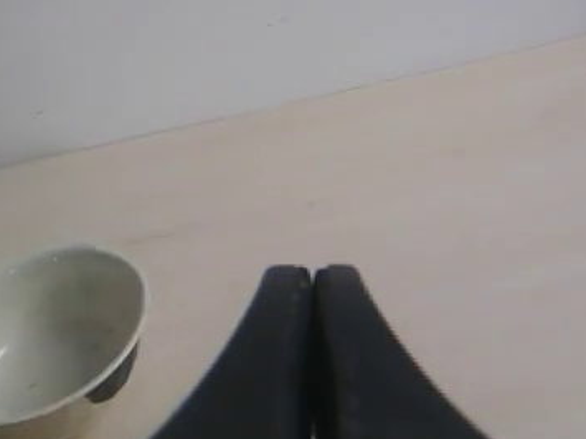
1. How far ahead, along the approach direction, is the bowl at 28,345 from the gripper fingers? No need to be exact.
roughly 0.30 metres
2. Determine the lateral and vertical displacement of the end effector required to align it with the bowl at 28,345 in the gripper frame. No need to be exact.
left 0.16 metres; down 0.23 metres
